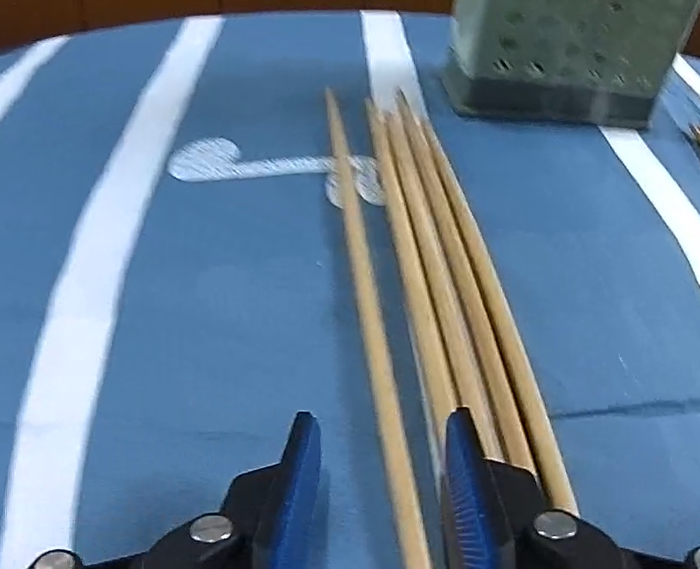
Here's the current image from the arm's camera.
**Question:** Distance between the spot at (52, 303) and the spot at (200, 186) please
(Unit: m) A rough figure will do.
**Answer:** 0.08 meters

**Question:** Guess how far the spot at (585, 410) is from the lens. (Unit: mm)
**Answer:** 158 millimeters

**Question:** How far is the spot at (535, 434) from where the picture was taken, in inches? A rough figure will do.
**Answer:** 6 inches

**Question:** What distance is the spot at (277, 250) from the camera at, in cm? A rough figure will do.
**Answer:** 20 centimeters

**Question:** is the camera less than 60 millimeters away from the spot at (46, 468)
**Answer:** no

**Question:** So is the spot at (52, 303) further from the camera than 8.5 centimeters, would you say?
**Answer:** yes

